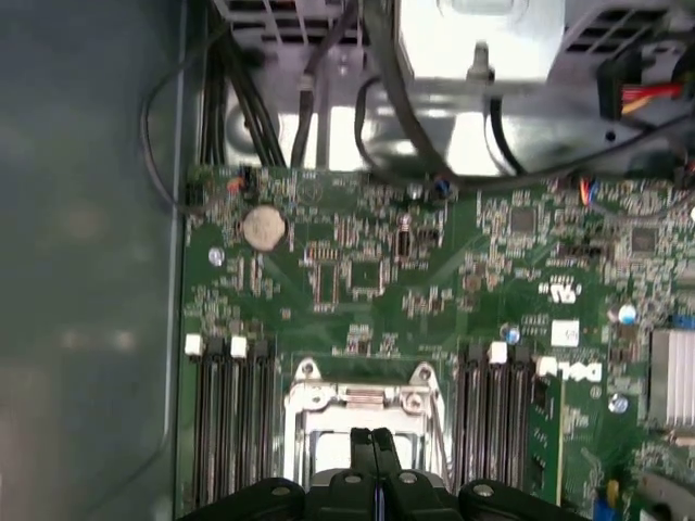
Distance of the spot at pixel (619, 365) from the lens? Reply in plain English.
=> About 20.3 centimetres from the camera.
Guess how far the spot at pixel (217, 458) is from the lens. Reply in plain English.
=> Somewhere near 20.4 centimetres.
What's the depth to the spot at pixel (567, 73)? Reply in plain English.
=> Roughly 21.8 centimetres.
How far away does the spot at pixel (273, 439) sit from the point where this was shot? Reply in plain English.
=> Roughly 20.5 centimetres from the viewpoint.
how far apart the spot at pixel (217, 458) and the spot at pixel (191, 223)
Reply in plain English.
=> Approximately 11.4 centimetres.
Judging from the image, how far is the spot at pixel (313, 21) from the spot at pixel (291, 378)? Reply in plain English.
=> About 16.5 centimetres apart.
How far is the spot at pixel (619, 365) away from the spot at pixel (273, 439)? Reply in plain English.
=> About 16.9 centimetres, straight-line.
